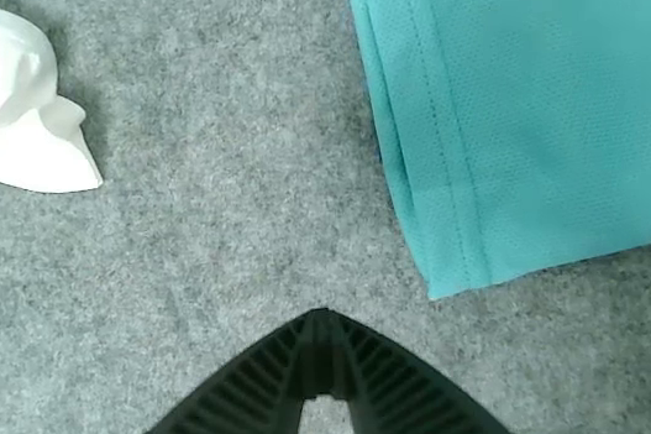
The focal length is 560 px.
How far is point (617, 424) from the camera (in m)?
0.184
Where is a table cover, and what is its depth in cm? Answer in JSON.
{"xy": [215, 242], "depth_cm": 19.0}
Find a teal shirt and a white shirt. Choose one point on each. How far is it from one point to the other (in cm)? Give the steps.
Teal shirt: pixel (563, 94), depth ≈ 16.8 cm
White shirt: pixel (17, 105), depth ≈ 16.5 cm
Gap in the image plane ≈ 16.3 cm
Depth gap = 16.8 − 16.5 = 0.3 cm
Distance = √(gap in the image plane² + depth gap²) = √(16.3² + 0.3²) = 16.3 cm
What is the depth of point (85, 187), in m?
0.187
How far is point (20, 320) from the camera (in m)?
0.202
